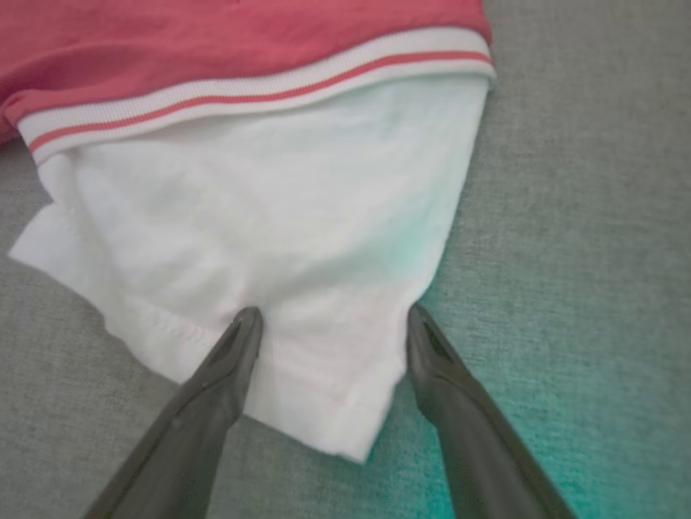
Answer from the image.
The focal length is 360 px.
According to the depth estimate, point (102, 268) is 4.0 inches from the camera.
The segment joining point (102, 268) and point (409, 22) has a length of 5.0 inches.
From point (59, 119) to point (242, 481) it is 5.0 inches.
